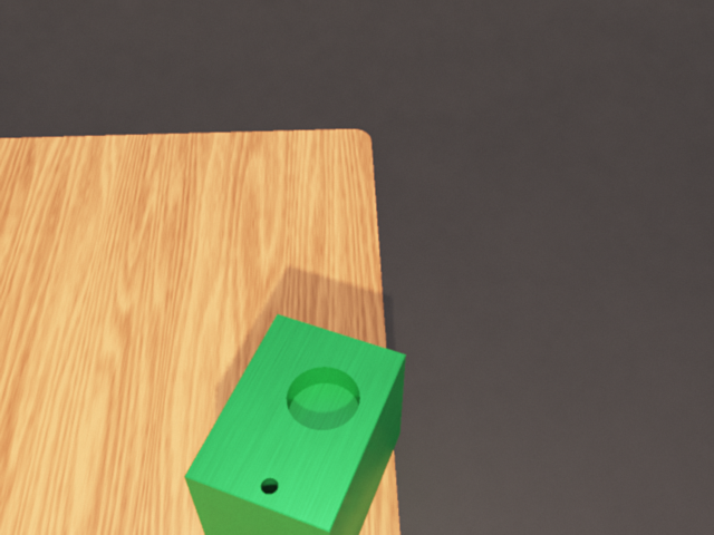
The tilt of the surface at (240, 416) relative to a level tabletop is 0°.
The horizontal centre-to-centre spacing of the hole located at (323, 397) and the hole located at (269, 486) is 50 millimetres.
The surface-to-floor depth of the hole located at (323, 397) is 15 millimetres.
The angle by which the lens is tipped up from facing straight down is 41°.
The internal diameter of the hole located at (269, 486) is 8 millimetres.
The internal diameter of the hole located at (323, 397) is 35 millimetres.
